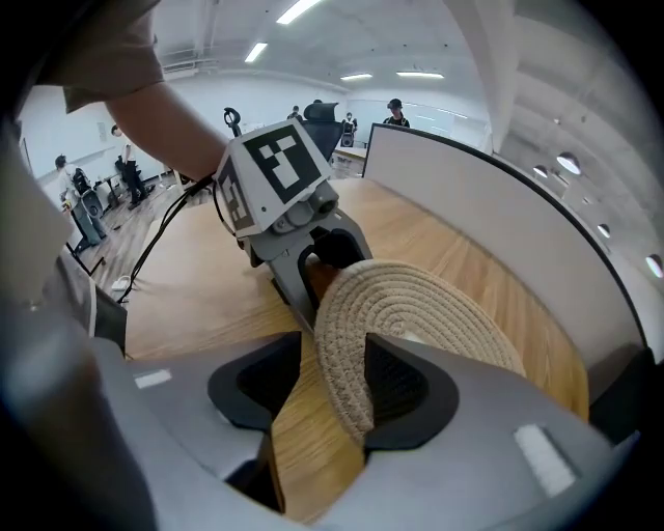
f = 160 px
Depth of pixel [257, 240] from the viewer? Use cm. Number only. 13.1
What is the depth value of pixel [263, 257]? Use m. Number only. 0.132
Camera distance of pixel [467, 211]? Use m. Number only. 0.407
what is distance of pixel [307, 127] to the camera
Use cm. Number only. 107.7
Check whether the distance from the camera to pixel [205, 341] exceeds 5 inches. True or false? True
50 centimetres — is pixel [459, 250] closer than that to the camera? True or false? True
